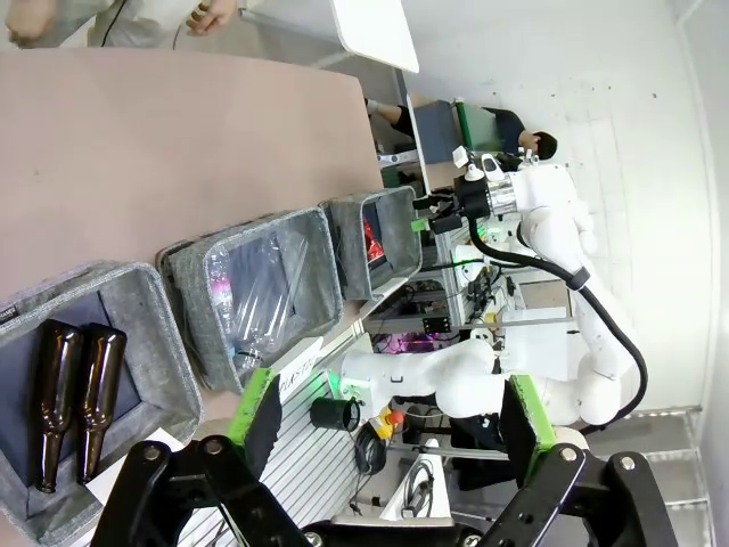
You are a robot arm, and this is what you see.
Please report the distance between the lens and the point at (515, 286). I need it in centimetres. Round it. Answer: About 301 centimetres
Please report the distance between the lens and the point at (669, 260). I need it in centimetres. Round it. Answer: About 260 centimetres
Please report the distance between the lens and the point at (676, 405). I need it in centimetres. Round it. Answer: About 291 centimetres
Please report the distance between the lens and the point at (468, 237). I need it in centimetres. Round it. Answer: About 226 centimetres
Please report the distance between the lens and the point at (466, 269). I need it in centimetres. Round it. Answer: About 212 centimetres
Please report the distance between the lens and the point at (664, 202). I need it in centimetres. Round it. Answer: About 248 centimetres
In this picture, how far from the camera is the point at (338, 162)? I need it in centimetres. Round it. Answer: About 95 centimetres
